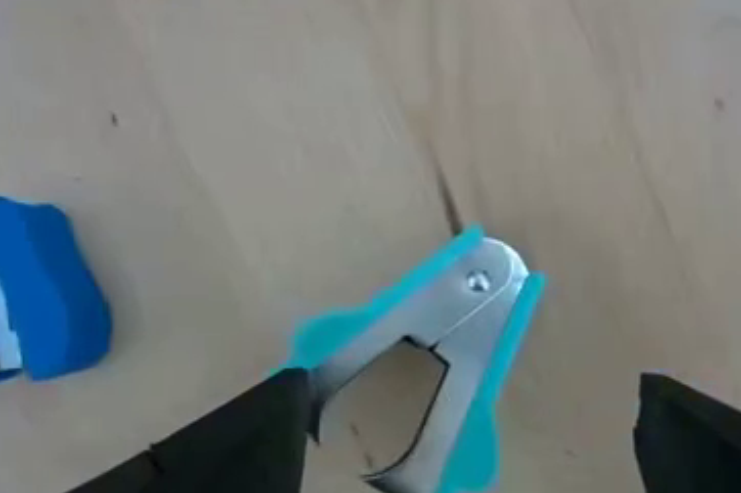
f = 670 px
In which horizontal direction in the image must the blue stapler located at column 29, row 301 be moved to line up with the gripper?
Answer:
right
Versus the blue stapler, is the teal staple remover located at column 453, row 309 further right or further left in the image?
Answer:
right
